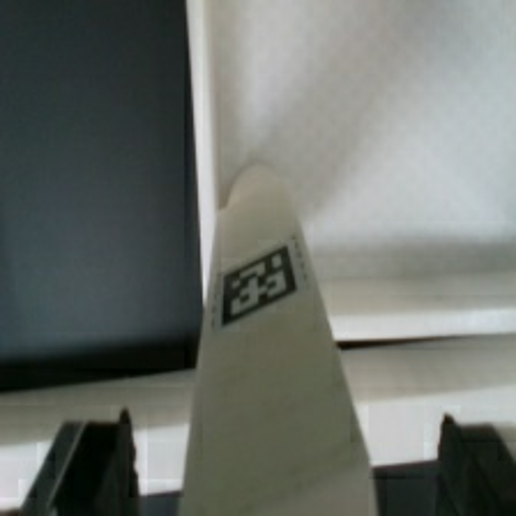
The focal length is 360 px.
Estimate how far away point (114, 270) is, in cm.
18.6
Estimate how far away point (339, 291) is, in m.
0.18
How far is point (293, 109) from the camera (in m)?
0.17
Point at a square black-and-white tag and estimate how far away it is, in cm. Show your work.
Position in the image: (259, 279)
Endpoints: (222, 301), (292, 266)
Apparent span = √((292 − 222)² + (301 − 266)²) = 78 px
Actual span ≈ 2.2 cm
Distance from the camera = focal length × actual span ÷ apparent span = 360 × 2.2 ÷ 78 = 10.2 cm
